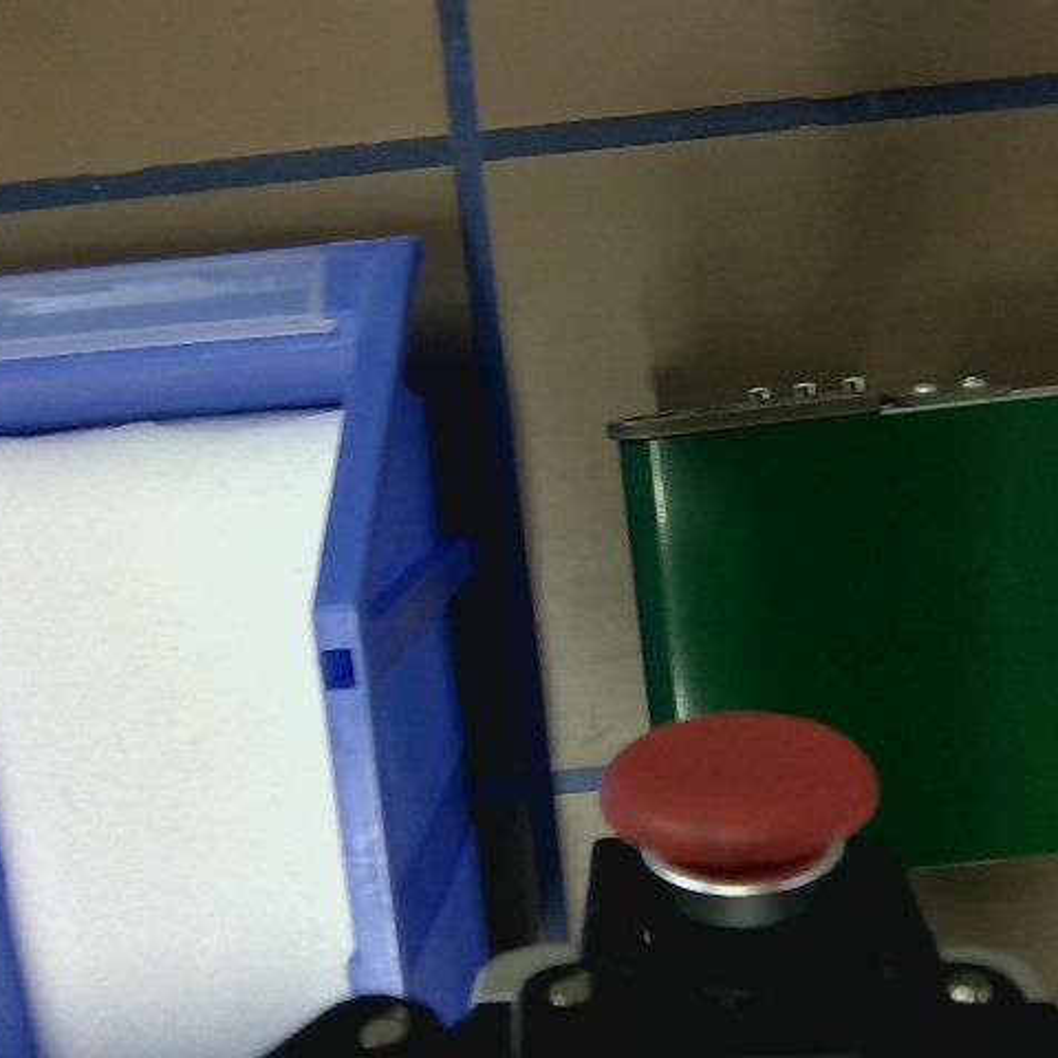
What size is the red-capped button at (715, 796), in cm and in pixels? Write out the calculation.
Real size ~ 4.1 cm
Endpoints: (602, 796), (878, 796)
Size in pixels = 878 - 602 = 276 px
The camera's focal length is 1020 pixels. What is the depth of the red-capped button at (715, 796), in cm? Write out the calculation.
Depth = focal length * real size / size in pixels = 1020 * 4.1 / 276 = 15.2 cm
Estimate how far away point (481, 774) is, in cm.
39.4
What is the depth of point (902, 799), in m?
0.325
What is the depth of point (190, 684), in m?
0.361
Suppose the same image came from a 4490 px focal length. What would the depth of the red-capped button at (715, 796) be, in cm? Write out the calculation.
Depth = focal length * real size / size in pixels = 4490 * 4.1 / 276 = 66.7 cm
